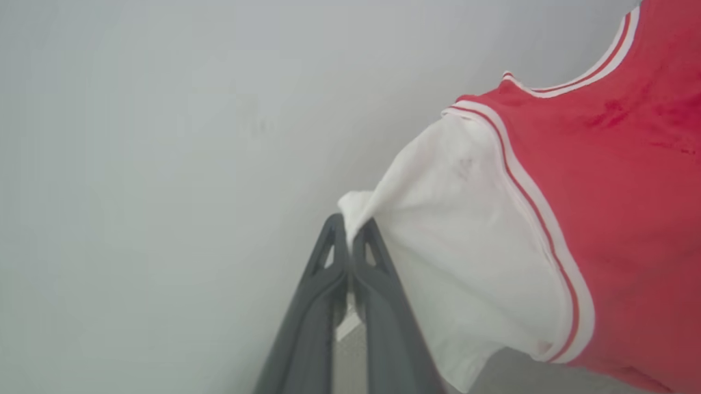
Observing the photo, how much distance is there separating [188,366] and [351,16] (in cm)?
57.2

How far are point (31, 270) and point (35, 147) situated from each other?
0.18m

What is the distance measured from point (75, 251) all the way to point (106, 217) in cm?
6.6

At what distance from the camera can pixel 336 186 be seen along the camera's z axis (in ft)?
1.72

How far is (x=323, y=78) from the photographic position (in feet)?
1.44

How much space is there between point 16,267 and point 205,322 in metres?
0.25

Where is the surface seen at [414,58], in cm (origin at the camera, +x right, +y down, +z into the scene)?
(9.1, -19.5, 46.3)

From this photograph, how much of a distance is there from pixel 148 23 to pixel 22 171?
0.22 metres

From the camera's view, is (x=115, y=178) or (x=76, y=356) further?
(x=76, y=356)

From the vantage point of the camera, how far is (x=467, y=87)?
512 millimetres

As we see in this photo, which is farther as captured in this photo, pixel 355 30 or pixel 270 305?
pixel 270 305

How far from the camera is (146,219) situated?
452 mm

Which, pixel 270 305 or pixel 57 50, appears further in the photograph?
pixel 270 305

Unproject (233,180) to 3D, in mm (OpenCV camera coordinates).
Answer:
(-161, -23, 467)

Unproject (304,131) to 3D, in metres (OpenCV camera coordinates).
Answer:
(-0.063, -0.091, 0.465)

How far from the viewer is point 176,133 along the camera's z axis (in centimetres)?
41.2

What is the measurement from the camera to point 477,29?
466 millimetres

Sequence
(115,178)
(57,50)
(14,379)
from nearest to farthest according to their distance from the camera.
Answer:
(57,50) → (115,178) → (14,379)

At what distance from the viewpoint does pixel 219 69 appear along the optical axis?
39.3 centimetres

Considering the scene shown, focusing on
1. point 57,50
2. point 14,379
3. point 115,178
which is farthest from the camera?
point 14,379

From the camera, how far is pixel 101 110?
1.225ft

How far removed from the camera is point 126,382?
0.52 metres

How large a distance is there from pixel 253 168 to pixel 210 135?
0.07 meters
